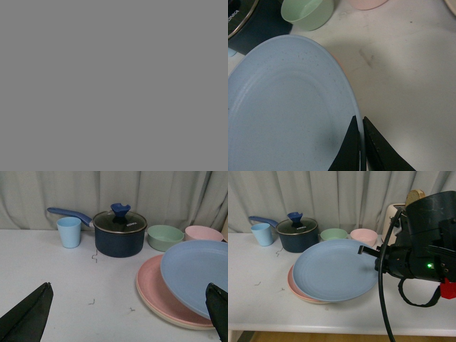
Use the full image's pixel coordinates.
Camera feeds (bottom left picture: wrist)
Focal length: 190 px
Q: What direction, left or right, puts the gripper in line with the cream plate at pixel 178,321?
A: Right.
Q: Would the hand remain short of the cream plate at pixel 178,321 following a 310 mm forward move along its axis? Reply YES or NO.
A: NO.
